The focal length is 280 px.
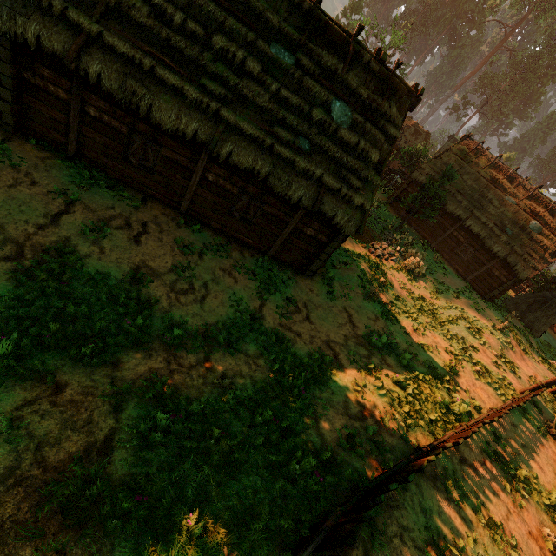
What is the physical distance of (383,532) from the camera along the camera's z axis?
5.21 meters

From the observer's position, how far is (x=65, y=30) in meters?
7.41

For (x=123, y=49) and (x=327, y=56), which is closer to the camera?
(x=123, y=49)

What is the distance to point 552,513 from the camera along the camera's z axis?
27.1 ft

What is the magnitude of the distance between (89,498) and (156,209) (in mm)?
9005

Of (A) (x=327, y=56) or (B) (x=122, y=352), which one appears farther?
(A) (x=327, y=56)

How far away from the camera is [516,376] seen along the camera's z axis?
13.4 metres

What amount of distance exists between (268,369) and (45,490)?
513 cm

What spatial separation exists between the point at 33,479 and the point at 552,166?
8751 cm

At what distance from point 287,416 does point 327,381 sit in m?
2.01

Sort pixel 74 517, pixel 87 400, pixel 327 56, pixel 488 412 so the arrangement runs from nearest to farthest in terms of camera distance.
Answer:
pixel 74 517 < pixel 87 400 < pixel 488 412 < pixel 327 56

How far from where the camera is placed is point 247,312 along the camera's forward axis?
30.9ft

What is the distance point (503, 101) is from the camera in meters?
60.0

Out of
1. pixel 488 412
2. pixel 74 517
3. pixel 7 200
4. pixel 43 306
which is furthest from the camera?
pixel 488 412

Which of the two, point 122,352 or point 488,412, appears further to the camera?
point 488,412

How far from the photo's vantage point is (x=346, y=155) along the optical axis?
10391 millimetres

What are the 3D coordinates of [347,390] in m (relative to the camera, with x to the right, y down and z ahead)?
(2.01, 3.24, 8.01)

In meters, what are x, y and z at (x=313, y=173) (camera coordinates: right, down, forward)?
(1.27, -3.78, 10.05)

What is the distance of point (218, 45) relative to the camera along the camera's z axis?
8633 mm

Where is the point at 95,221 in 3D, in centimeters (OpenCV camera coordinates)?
(-561, -173, 857)

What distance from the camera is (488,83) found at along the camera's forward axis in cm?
5672

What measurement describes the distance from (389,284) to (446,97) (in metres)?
70.5

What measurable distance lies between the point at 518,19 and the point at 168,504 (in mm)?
110120
